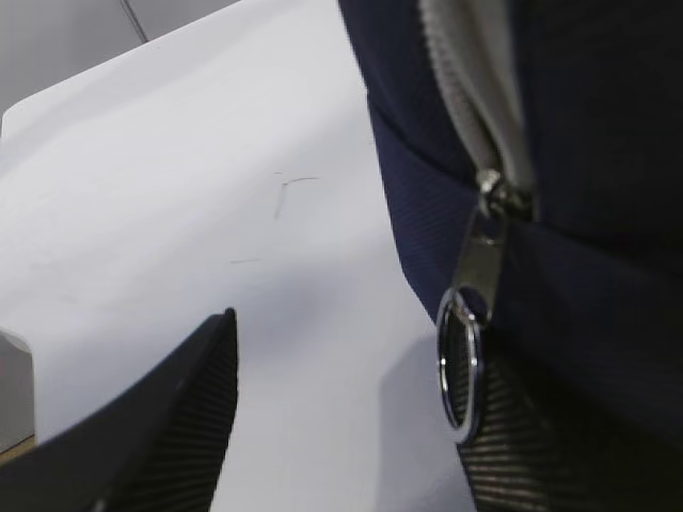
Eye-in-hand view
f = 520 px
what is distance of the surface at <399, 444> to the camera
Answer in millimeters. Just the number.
174
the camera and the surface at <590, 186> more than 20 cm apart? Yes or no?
no
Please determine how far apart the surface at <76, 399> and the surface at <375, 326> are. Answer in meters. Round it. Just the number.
0.13
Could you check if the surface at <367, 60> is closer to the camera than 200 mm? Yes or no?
yes
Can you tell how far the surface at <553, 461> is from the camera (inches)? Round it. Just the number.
3
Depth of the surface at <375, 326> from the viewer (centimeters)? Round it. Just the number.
21
